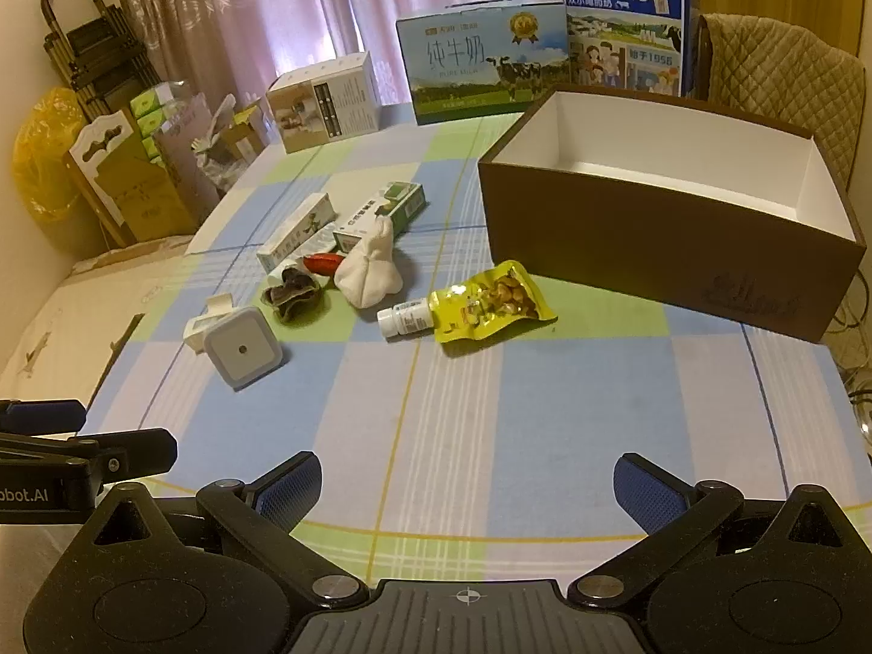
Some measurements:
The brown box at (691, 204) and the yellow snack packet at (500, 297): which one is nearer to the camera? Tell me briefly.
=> Pretty sure it's the brown box.
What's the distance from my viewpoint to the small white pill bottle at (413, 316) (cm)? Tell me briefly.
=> About 39.5 cm from the camera.
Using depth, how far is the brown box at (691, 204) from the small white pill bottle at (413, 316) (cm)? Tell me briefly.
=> Best guess: 25.2 cm.
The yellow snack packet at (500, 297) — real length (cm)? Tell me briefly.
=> Around 9.9 cm, longest side.
